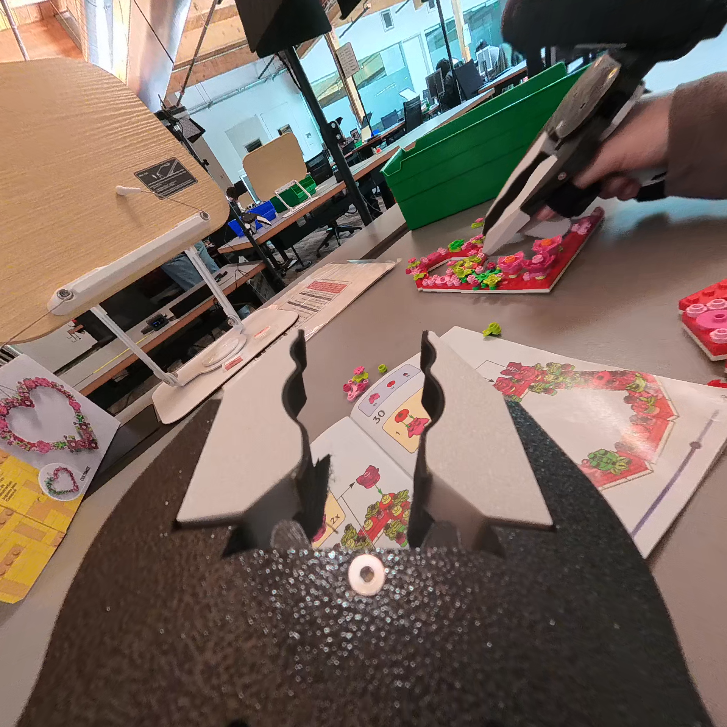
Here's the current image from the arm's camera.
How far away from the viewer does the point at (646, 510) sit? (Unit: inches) It's roughly 4.7 in from the lens.
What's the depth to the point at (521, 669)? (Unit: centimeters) That's 4.1 cm.
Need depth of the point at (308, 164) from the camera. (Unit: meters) Close to 2.529 m.
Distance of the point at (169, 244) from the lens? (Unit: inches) I'd estimate 14.7 in.
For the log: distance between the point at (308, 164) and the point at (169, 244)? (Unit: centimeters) Roughly 263.9 cm.
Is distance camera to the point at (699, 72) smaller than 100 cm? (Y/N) Y
